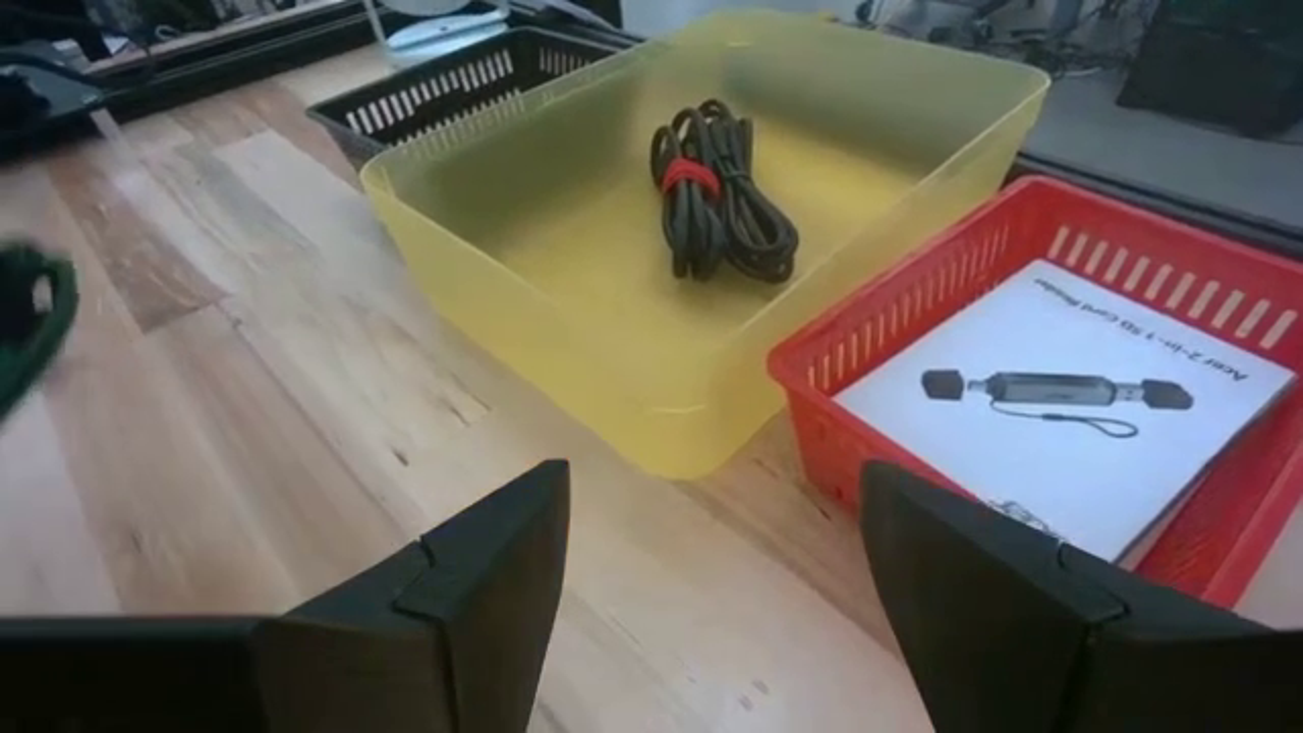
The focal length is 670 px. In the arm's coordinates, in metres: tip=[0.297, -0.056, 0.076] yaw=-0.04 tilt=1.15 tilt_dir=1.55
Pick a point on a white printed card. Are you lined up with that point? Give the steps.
White printed card: pixel (1078, 408)
Where the gripper would land if lowered straight down: (711, 699)
Offset right in the image ≈ 0.112 m
Offset up in the image ≈ 0.067 m
Image right, in the arm's axes = (cos(yaw), sin(yaw)) = (cos(-0.04), sin(-0.04)) = (0.999, -0.040)
Image up, in the arm's axes = (-sin(yaw), cos(yaw)) = (0.040, 0.999)
Move = offset right * image right + offset up * image up = 0.112 * (0.999, -0.040) + 0.067 * (0.040, 0.999) = (0.115, 0.062) m
New position = tip + move = (0.297, -0.056) + (0.115, 0.062) = (0.412, 0.006) m
Length of the move = sqrt(0.115^2 + 0.062^2) = 0.131 m
Lined up (within 0.02 m)? 0.131 >= 0.02, so no
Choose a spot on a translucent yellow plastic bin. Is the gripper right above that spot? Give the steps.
Translucent yellow plastic bin: pixel (609, 306)
Where the gripper would land if lowered straight down: (711, 699)
Offset right in the image ≈ -0.036 m
Offset up in the image ≈ 0.169 m
Image right, in the arm's axes = (cos(yaw), sin(yaw)) = (cos(-0.04), sin(-0.04)) = (0.999, -0.040)
Image up, in the arm's axes = (-sin(yaw), cos(yaw)) = (0.040, 0.999)
Move = offset right * image right + offset up * image up = -0.036 * (0.999, -0.040) + 0.169 * (0.040, 0.999) = (-0.029, 0.170) m
New position = tip + move = (0.297, -0.056) + (-0.029, 0.170) = (0.268, 0.114) m
Length of the move = sqrt((-0.029)^2 + 0.170^2) = 0.172 m
Lined up (within 0.02 m)? 0.172 >= 0.02, so no
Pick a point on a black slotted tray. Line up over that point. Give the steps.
Black slotted tray: pixel (440, 92)
Where the gripper would land if lowered straight down: (711, 699)
Offset right in the image ≈ -0.144 m
Offset up in the image ≈ 0.336 m
Image right, in the arm's axes = (cos(yaw), sin(yaw)) = (cos(-0.04), sin(-0.04)) = (0.999, -0.040)
Image up, in the arm's axes = (-sin(yaw), cos(yaw)) = (0.040, 0.999)
Move = offset right * image right + offset up * image up = -0.144 * (0.999, -0.040) + 0.336 * (0.040, 0.999) = (-0.130, 0.341) m
New position = tip + move = (0.297, -0.056) + (-0.130, 0.341) = (0.167, 0.285) m
Length of the move = sqrt((-0.130)^2 + 0.341^2) = 0.365 m
Lined up before the move (within 0.02 m)? 0.365 >= 0.02, so no
